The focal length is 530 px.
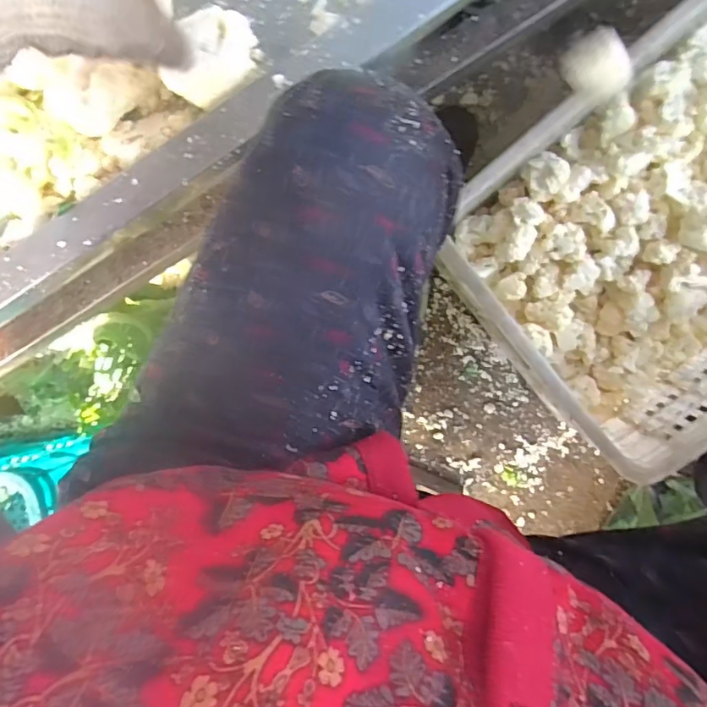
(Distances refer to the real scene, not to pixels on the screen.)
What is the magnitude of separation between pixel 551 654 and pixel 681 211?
0.526 m

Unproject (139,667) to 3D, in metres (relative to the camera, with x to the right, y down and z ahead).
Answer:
(-0.060, 0.089, 0.151)

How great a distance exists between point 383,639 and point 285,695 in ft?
0.134

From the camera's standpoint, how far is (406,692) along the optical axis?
0.166m

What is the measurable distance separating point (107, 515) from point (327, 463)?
175 millimetres

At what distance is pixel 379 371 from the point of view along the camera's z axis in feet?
1.225

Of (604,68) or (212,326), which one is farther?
(212,326)

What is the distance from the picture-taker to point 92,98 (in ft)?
1.233

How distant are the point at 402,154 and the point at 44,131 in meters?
0.287

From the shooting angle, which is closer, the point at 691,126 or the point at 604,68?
the point at 604,68

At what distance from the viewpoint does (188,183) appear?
1.230 feet

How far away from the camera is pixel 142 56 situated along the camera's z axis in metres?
0.285

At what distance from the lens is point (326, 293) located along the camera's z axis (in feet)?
1.073

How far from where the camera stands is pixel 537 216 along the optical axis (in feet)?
1.958

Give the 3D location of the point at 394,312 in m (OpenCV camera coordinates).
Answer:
(0.028, -0.028, 0.358)

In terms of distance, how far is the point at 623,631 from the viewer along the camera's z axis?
224 mm

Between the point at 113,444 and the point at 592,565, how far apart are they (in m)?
0.372

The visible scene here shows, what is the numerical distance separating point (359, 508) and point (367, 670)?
67mm

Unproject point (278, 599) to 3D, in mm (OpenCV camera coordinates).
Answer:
(-24, 79, 172)

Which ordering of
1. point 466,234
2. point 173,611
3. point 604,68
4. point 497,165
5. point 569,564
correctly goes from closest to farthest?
1. point 173,611
2. point 604,68
3. point 569,564
4. point 497,165
5. point 466,234

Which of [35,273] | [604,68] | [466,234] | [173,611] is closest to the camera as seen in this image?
[173,611]

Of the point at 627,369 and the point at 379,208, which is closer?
the point at 379,208

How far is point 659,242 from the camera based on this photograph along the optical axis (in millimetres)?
575
